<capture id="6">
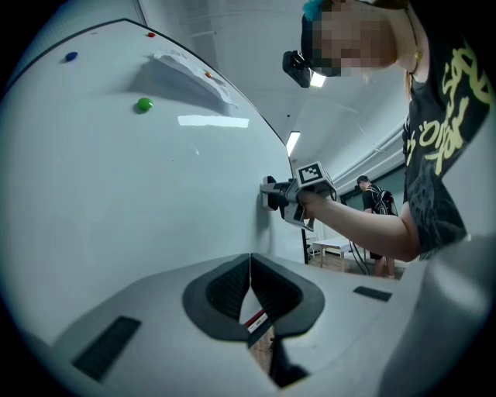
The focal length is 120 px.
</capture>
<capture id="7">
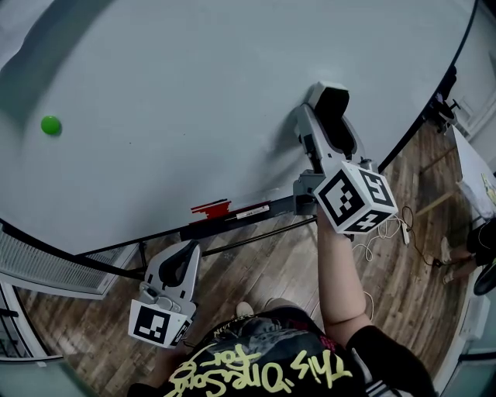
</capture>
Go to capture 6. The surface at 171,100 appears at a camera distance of 19.3 centimetres.
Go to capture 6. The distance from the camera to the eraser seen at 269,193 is 36.3 centimetres.
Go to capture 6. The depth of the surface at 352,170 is 215.8 centimetres.
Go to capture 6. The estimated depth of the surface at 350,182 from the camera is 253.5 centimetres.
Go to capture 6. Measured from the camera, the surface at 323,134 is 272.6 centimetres away.
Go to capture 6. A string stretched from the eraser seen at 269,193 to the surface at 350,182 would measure 346.7 centimetres.
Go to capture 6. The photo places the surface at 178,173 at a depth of 19.0 centimetres.
